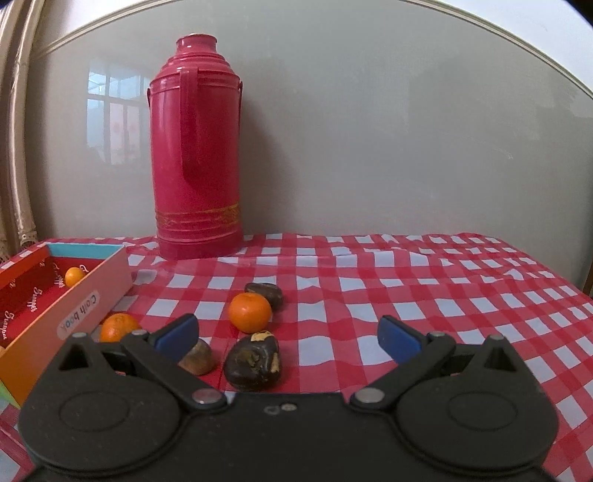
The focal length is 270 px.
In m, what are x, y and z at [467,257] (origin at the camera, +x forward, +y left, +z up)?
(0.418, -0.318, -0.010)

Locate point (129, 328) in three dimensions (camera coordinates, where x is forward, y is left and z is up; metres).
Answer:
(0.202, 0.137, -0.066)

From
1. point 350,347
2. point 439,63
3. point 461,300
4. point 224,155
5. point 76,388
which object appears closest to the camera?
point 76,388

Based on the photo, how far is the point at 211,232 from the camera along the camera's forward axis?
0.399m

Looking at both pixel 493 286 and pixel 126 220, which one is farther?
pixel 126 220

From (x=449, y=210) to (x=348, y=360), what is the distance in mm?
472

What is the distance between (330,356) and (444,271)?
24.8 centimetres

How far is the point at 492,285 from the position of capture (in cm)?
31.4

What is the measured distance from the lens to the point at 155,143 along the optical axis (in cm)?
35.6

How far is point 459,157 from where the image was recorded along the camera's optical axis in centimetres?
49.0

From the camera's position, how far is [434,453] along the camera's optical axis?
35mm

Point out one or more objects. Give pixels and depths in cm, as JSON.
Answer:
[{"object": "box", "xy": [92, 304], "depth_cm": 23.2}, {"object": "brownish fruit", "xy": [198, 357], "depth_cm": 19.3}, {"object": "dark fruit", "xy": [254, 359], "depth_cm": 18.9}, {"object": "tall red thermos", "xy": [196, 148], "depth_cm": 32.9}, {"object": "checked cloth", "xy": [426, 297], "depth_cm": 30.7}]

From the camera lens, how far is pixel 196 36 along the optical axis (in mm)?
315

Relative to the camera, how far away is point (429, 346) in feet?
0.253

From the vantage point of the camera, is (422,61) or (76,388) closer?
(76,388)

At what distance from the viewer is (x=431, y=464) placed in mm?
34

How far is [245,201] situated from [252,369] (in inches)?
15.47

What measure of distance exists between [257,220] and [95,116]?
18.05 inches
